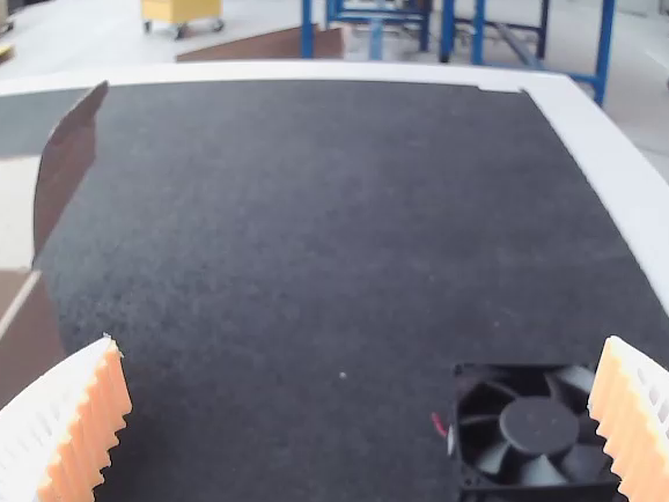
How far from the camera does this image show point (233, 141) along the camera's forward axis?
715mm

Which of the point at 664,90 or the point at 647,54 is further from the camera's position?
the point at 647,54

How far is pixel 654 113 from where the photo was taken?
3.601m

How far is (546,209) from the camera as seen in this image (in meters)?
0.574

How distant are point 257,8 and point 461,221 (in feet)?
17.752

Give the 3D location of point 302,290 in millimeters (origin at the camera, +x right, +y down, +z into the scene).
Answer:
(-23, 29, 460)

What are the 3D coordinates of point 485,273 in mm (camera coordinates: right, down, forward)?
(115, 17, 479)

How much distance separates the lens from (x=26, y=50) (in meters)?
4.736

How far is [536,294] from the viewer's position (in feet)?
1.496

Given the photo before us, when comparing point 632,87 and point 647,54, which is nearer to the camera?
point 632,87

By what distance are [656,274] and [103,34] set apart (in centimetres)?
526.5

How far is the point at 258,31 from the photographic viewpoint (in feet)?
14.839

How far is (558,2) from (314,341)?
23.163 feet

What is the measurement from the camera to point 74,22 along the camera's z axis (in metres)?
5.374

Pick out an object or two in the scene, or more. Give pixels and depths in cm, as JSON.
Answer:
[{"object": "fan", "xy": [528, 441], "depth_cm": 29.2}]

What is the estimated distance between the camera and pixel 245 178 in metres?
0.626

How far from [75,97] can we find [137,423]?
2.399 ft
